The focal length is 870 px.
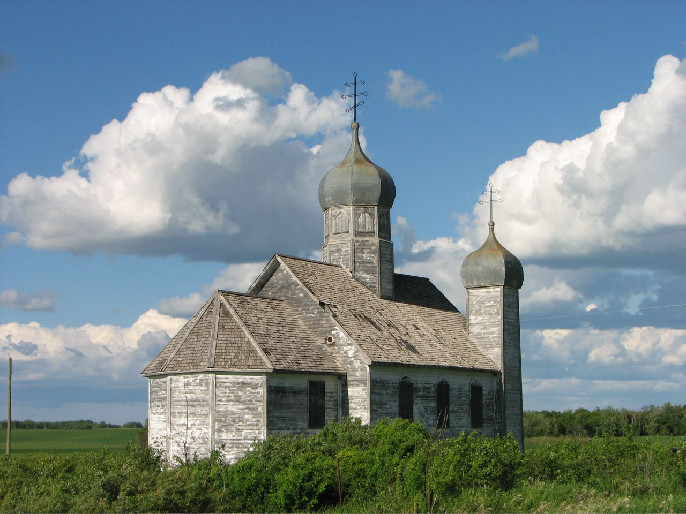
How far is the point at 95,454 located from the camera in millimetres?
27094

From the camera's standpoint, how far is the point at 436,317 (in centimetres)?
3659

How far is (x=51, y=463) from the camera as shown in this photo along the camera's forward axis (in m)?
26.4

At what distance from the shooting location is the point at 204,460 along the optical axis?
2505 cm

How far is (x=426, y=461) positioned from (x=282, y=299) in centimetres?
1221

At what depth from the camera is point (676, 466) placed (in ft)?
80.4

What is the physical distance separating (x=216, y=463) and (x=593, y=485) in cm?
1046

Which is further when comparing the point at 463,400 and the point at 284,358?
the point at 463,400

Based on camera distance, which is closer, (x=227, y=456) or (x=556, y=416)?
(x=227, y=456)

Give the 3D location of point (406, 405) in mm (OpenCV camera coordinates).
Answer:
(2236, 5237, 30656)

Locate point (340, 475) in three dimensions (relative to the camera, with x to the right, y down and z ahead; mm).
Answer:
(-76, 5678, 22578)

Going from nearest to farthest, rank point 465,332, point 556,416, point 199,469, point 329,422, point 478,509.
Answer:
point 478,509 < point 199,469 < point 329,422 < point 465,332 < point 556,416

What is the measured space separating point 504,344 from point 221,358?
14026mm

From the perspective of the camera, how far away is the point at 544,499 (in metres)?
21.3

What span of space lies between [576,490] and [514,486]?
5.48 ft

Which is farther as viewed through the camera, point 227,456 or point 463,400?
point 463,400

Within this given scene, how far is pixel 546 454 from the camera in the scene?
24.6 metres

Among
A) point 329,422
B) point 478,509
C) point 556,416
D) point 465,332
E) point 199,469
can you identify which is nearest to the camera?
point 478,509

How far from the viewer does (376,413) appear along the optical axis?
29203 mm

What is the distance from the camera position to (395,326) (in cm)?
3294

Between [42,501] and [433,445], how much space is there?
9704mm

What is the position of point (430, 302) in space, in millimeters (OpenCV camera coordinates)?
(3812, 1970, 37875)

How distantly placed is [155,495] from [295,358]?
8.60 m
